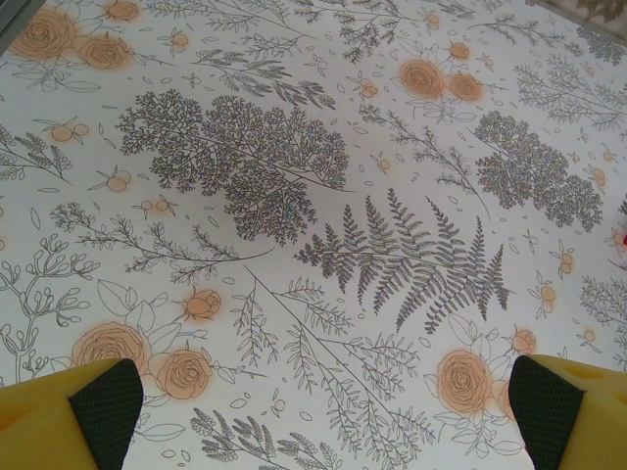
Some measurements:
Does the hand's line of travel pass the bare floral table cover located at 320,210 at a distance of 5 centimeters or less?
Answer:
Yes
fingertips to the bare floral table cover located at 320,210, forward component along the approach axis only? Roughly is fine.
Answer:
7 inches
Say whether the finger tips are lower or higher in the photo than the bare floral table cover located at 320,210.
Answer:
Lower
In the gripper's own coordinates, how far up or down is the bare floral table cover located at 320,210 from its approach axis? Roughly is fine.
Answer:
1 inch down
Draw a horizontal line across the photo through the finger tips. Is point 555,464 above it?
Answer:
No
